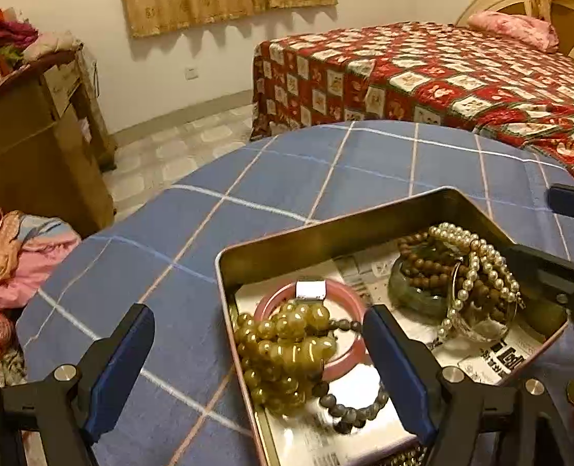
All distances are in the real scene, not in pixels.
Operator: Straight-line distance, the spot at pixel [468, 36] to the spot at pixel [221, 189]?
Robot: Approximately 1755 mm
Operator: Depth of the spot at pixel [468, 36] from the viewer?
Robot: Approximately 1273 mm
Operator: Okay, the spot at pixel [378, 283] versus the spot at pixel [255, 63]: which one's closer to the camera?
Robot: The spot at pixel [378, 283]
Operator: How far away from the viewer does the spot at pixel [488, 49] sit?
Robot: Approximately 998 mm
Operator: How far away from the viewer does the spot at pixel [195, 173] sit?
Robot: Approximately 350 mm
